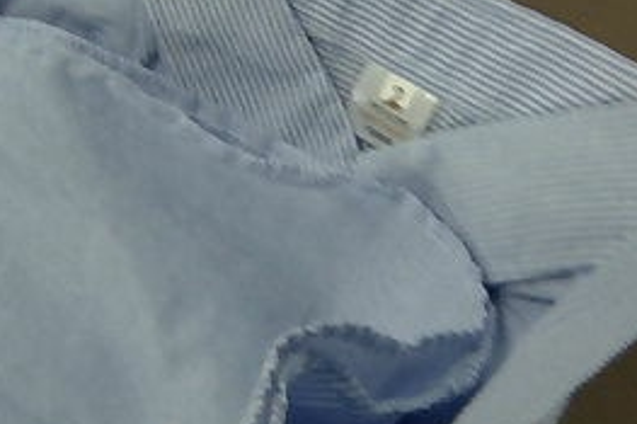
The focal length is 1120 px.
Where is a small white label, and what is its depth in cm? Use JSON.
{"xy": [388, 107], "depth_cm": 35.3}
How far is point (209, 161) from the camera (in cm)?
37.3
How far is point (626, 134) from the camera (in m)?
0.328
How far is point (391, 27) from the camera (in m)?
0.350
